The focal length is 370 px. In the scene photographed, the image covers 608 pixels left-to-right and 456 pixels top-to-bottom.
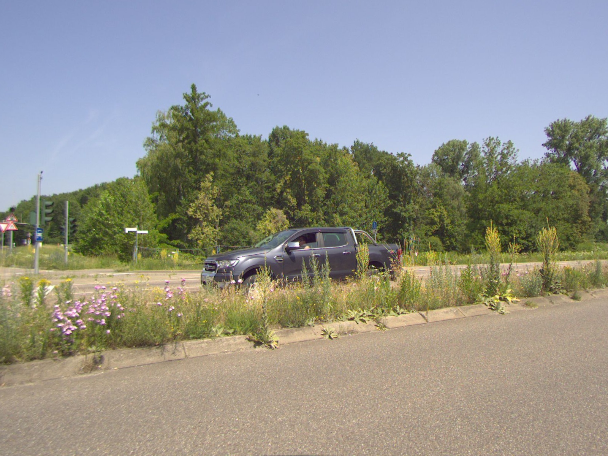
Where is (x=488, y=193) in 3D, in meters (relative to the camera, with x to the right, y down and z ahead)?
(23.88, -4.26, 48.76)

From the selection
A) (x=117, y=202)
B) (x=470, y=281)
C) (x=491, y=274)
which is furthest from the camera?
(x=117, y=202)

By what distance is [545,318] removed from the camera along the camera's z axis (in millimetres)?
6696

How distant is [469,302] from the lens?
7.28 m

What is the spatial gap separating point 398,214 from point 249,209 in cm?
2885

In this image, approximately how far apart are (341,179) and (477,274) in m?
49.8

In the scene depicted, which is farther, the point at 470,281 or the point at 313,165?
the point at 313,165

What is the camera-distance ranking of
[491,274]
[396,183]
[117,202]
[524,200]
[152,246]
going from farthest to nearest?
[396,183], [524,200], [152,246], [117,202], [491,274]

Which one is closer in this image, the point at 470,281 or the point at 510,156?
the point at 470,281

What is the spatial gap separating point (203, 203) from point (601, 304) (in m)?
42.4

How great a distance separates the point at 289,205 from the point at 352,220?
11453 mm

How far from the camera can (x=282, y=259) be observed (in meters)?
8.33

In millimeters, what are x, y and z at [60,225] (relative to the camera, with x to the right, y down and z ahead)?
(-16247, -189, 24728)

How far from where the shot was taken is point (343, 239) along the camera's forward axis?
372 inches

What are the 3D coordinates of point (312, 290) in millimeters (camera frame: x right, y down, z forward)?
(133, 932, 5829)

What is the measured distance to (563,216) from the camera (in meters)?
64.0

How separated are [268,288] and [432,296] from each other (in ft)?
11.3

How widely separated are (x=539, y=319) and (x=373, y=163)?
6984cm

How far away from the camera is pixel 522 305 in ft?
25.5

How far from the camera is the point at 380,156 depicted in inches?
2925

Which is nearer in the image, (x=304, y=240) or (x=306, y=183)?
(x=304, y=240)

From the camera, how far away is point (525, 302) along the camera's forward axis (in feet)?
26.0

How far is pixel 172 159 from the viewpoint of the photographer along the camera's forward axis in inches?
2132
